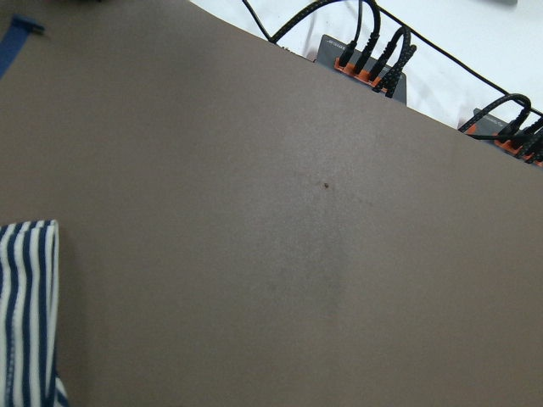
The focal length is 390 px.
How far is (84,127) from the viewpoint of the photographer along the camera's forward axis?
0.674 ft

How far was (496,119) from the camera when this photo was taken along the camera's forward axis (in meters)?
0.395

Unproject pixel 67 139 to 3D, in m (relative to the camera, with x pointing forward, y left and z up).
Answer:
(0.201, 0.105, 0.032)

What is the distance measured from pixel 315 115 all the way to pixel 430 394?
0.176m

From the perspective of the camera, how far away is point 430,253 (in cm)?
24.5

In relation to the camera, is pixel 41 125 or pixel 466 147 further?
pixel 466 147

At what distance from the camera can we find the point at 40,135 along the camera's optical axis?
7.80 inches

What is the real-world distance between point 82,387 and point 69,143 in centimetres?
11.7

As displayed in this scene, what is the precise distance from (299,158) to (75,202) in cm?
12.4

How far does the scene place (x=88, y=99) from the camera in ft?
0.690

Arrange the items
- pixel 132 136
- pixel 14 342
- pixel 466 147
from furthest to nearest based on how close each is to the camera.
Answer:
1. pixel 466 147
2. pixel 132 136
3. pixel 14 342

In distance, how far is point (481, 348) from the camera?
0.236 meters

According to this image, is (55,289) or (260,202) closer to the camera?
(55,289)

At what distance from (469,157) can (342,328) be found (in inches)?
6.10

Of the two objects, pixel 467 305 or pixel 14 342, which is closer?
pixel 14 342

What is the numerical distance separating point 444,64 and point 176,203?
1.204 feet

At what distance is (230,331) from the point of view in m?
0.198

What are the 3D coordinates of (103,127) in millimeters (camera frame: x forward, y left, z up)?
(208, 90, 40)

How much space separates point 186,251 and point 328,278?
8.0 cm

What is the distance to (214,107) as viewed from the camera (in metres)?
0.230

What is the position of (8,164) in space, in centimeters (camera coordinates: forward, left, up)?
(19.0, 12.9, 1.9)

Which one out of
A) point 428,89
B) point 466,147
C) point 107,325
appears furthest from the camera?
point 428,89

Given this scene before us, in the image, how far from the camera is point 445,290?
0.790ft
